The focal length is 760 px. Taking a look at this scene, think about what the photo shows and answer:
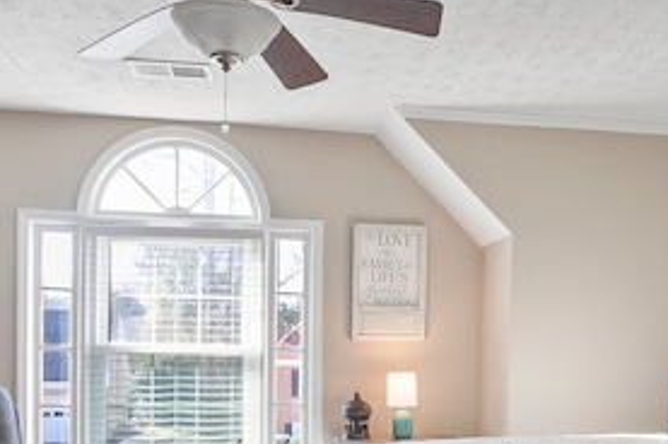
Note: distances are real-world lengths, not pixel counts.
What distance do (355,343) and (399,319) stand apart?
289 millimetres

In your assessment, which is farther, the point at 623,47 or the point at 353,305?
the point at 353,305

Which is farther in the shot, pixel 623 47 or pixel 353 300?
pixel 353 300

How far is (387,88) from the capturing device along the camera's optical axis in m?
3.73

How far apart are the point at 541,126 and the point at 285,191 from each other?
1.48m

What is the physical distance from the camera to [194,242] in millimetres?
4476

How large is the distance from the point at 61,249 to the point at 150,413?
3.37ft

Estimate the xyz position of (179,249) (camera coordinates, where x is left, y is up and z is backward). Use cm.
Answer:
(85, -18, -448)

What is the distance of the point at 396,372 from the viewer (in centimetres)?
426

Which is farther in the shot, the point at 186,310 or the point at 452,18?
the point at 186,310

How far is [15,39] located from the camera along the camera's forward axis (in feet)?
10.9

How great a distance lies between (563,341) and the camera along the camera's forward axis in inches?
156

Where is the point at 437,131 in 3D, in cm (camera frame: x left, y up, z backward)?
(-55, 46, -404)

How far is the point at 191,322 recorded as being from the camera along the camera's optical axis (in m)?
4.42

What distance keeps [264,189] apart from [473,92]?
4.53 ft

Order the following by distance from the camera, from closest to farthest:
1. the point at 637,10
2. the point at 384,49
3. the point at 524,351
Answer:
the point at 637,10, the point at 384,49, the point at 524,351

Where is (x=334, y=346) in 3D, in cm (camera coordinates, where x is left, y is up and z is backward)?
(-1, -73, -440)

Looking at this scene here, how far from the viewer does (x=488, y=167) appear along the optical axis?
159 inches

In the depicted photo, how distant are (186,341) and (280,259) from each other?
70 centimetres

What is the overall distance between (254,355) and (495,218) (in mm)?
1586

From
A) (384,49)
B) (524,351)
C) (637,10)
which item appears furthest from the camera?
(524,351)

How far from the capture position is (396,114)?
4030 millimetres

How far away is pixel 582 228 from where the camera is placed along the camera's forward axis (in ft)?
13.3
